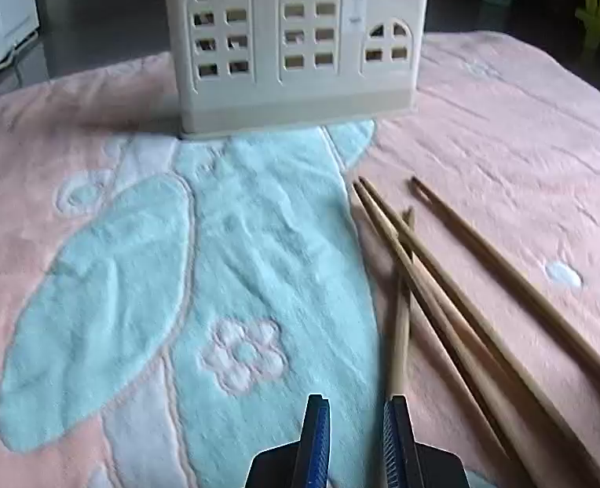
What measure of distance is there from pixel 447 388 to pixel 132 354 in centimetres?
13.8

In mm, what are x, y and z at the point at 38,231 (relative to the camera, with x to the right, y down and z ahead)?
(-167, -11, 278)

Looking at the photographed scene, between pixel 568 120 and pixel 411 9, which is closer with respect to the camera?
pixel 411 9

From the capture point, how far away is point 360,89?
1.191 ft

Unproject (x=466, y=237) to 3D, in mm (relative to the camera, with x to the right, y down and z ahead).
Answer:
(93, -4, 260)

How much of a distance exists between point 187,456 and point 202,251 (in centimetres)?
11.7

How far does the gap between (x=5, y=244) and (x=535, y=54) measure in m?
0.63

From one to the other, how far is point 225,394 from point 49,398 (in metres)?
0.08

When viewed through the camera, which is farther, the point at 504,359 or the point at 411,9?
the point at 411,9

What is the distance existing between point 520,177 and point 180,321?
0.24 m

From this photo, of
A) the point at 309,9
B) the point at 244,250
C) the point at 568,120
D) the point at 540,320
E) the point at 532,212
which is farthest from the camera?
the point at 568,120

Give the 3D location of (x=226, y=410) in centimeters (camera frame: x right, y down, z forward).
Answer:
(-3.0, 6.5, 18.4)

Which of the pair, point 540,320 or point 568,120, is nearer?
point 540,320

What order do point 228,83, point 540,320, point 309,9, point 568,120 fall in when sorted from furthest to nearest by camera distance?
point 568,120
point 228,83
point 309,9
point 540,320

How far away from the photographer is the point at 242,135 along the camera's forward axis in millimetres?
357

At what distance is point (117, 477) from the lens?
0.522 ft

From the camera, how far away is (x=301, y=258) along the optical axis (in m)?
0.25

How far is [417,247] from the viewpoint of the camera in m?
0.24

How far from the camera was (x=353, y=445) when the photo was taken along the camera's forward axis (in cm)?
17.0

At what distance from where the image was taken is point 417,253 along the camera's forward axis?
242 millimetres

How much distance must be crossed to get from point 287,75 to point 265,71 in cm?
1.7

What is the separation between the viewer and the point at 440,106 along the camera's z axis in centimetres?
40.3

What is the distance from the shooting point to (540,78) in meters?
0.48
